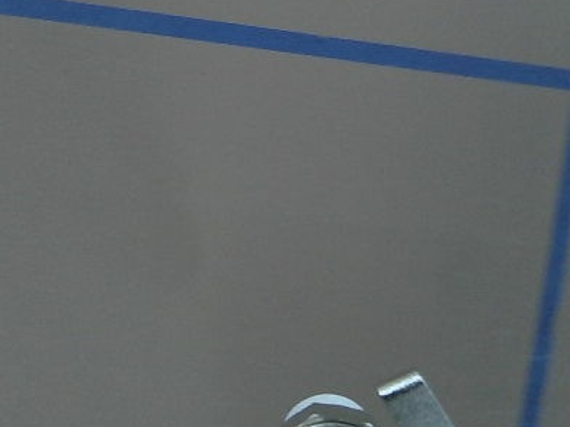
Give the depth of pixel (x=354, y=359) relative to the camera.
It's roughly 33.3 cm from the lens.
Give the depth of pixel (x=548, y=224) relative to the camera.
It's roughly 33.5 cm from the lens.
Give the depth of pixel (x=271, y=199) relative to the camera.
It's roughly 32.4 cm from the lens.
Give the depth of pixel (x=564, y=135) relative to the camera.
It's roughly 33.2 cm from the lens.
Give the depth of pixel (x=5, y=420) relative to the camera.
It's roughly 32.3 cm from the lens.
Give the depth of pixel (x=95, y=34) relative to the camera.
It's roughly 31.2 cm from the lens.
